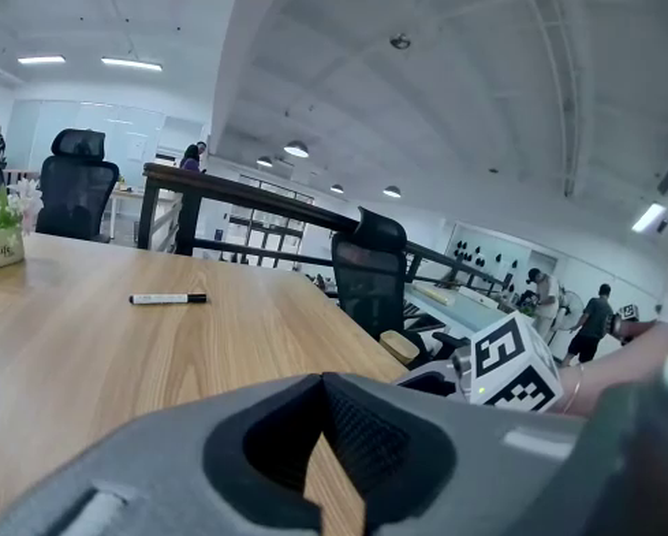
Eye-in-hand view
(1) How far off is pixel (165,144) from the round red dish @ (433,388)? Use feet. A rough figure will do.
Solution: round red dish not visible
